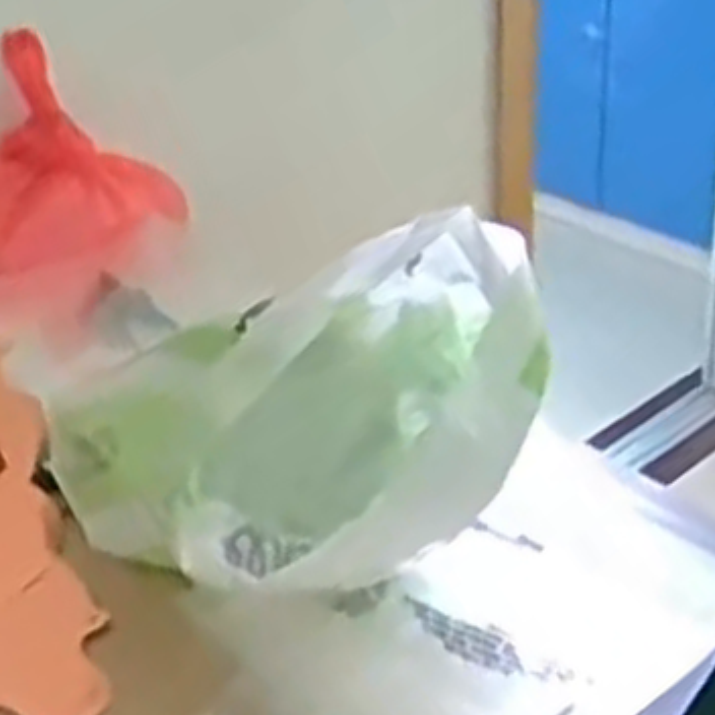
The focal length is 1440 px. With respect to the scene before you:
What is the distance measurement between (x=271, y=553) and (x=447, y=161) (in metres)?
1.00

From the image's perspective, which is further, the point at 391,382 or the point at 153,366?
the point at 391,382

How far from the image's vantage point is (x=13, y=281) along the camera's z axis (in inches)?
42.95

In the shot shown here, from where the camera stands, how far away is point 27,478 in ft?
2.93

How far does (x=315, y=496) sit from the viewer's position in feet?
2.79

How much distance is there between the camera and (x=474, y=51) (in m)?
1.60

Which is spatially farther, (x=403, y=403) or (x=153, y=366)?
(x=403, y=403)

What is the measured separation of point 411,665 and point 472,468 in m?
0.10

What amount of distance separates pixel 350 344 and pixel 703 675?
330 millimetres

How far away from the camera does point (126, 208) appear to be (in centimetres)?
114.0

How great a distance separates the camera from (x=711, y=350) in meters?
2.74

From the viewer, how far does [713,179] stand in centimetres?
257.3

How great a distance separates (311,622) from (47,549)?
0.17 meters

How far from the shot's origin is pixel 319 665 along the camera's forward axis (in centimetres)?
74.7

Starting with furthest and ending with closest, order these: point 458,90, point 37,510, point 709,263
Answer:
point 709,263
point 458,90
point 37,510

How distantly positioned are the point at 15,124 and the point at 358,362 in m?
0.37

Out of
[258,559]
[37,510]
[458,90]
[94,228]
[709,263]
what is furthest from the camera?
[709,263]

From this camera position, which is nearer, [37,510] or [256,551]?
[256,551]

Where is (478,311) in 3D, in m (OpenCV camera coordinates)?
(0.071, -0.027, 0.840)

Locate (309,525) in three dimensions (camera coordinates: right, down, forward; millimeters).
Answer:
(-27, 95, 830)

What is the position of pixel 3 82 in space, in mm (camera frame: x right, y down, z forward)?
(-275, -214, 1117)

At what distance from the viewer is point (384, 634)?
761 mm

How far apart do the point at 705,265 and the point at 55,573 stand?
2084 millimetres
